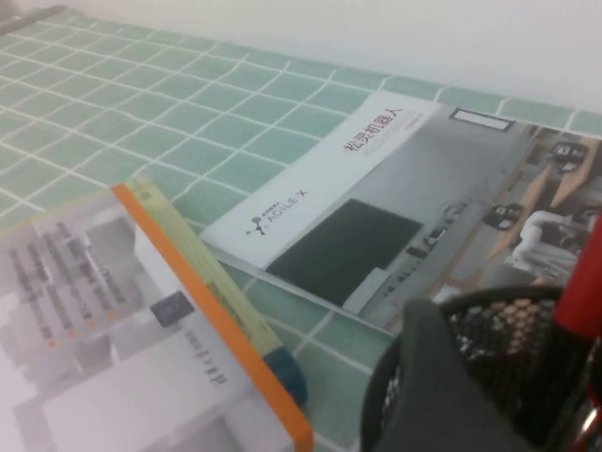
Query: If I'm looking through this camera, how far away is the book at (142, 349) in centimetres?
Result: 22.5
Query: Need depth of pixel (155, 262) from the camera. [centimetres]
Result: 26.6
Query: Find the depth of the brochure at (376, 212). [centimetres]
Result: 32.9
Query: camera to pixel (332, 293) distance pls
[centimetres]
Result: 28.4
